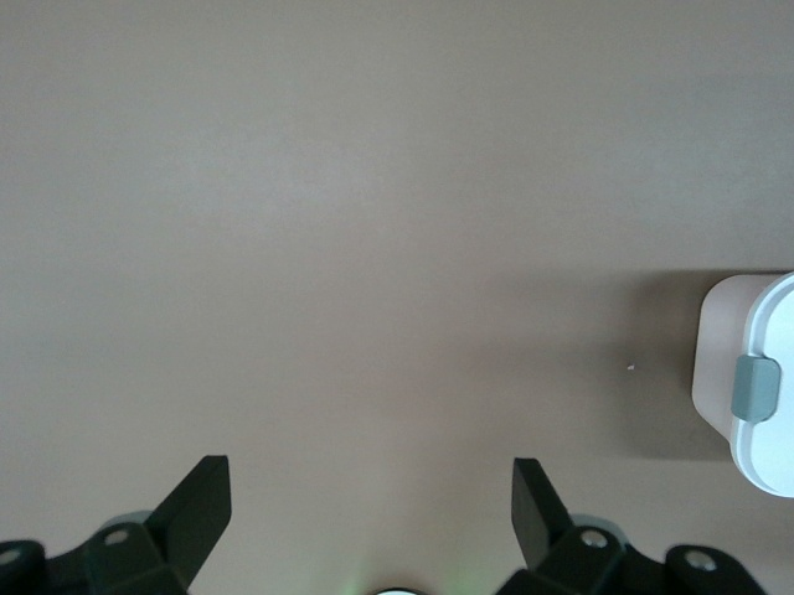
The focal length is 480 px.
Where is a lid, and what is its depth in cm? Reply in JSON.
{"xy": [762, 440], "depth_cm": 47.8}
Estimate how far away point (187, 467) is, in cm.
69.7
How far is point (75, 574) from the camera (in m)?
0.100
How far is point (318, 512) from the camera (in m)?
0.697
